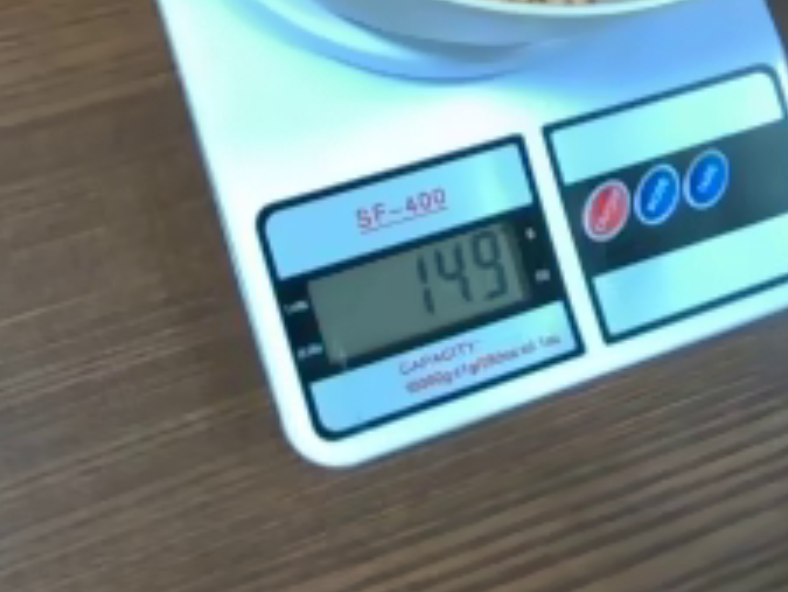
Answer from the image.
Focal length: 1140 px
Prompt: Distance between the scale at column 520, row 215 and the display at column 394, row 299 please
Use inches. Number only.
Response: 1.4

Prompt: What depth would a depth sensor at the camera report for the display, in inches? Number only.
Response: 10.4

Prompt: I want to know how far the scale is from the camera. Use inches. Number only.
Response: 10.8

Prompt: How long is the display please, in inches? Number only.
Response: 1.9

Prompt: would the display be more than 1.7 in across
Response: Nope.

